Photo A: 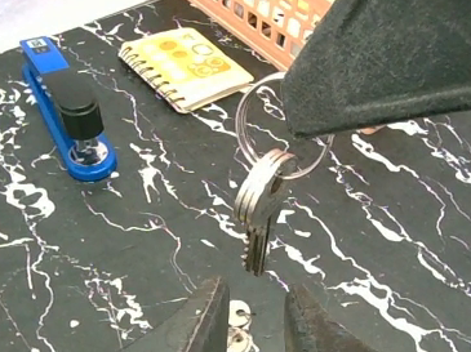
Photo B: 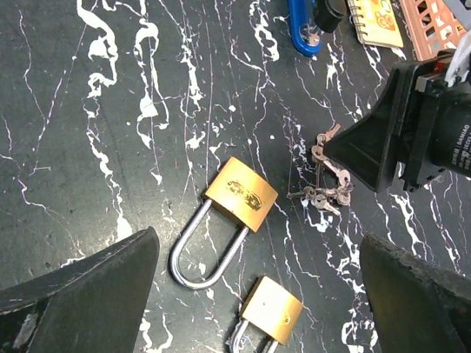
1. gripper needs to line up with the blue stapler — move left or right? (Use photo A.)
left
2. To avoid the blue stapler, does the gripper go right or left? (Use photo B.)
left
